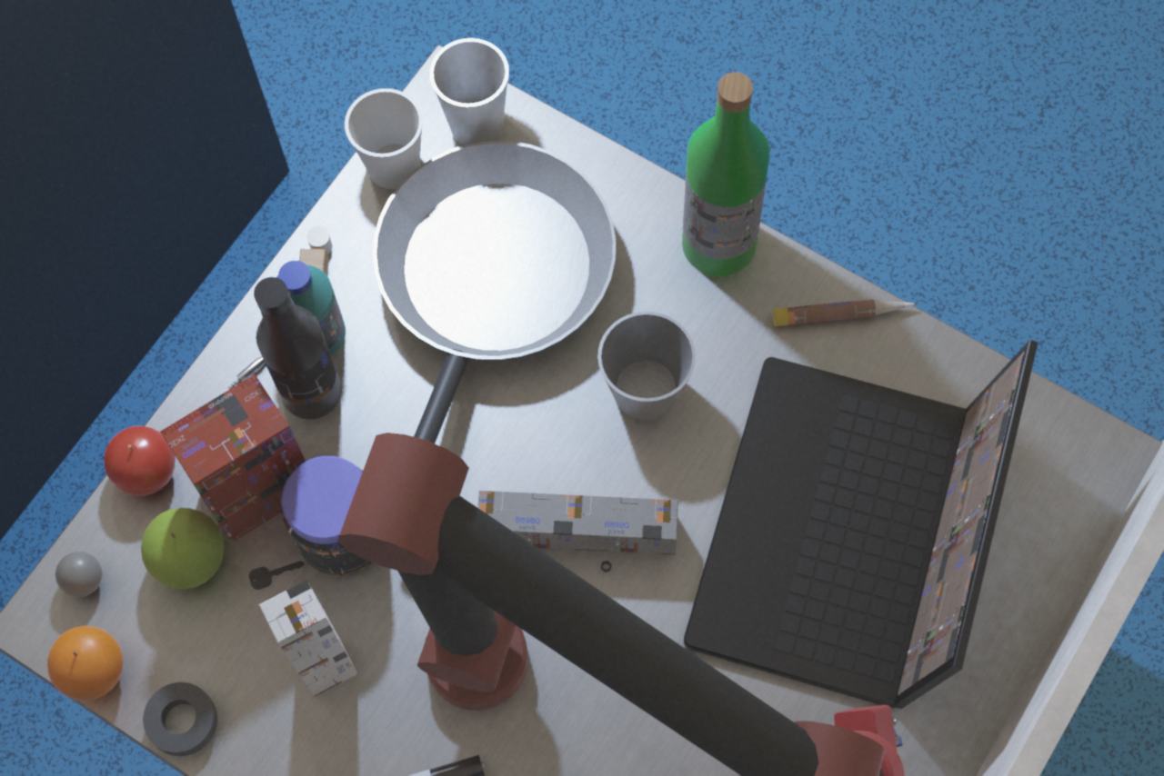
**Question:** Tell me how far into the scene the cap @ (319, 238) sits, measured from the camera. Tell me briefly.
**Answer:** It's 189 cm away.

**Question:** Tell me how far into the scene the pan @ (492, 256) sits, measured from the camera. Tell me briefly.
**Answer:** It's 190 cm away.

**Question:** Tell me how far into the scene the cup @ (471, 83) sits, measured from the camera. Tell me briefly.
**Answer:** It's 194 cm away.

